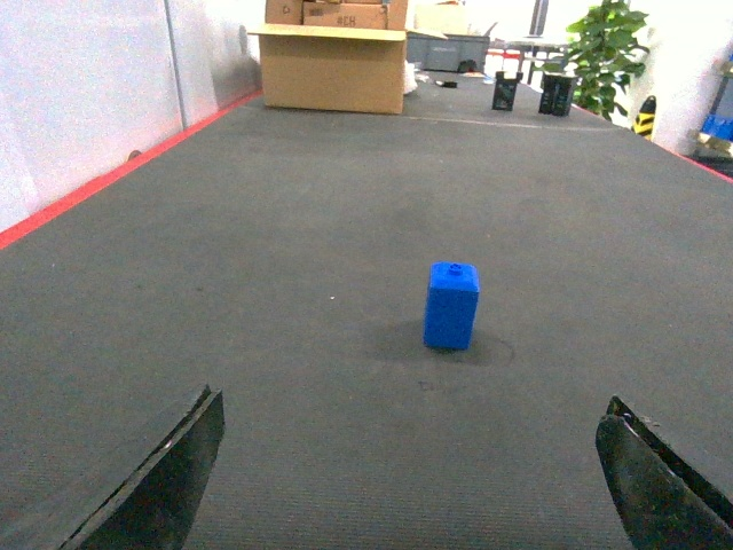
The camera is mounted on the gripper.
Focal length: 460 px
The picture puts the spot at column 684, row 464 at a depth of 7.7 centimeters.
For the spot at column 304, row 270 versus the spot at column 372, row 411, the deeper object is the spot at column 304, row 270.
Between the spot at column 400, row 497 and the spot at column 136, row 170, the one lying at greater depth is the spot at column 136, row 170.
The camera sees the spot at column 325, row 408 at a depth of 37.7 centimeters.
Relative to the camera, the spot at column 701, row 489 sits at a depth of 7.3 centimeters.
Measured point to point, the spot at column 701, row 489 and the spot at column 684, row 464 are 0.5 centimeters apart.
